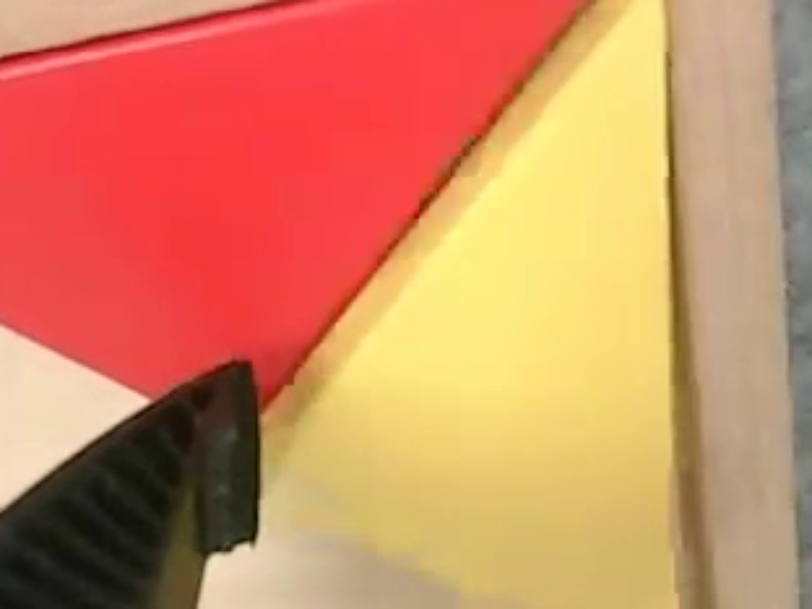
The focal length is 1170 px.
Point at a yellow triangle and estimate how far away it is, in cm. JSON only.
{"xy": [477, 425], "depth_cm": 14.3}
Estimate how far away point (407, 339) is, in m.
0.137
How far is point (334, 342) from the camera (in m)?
0.141
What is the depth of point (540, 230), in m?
0.131
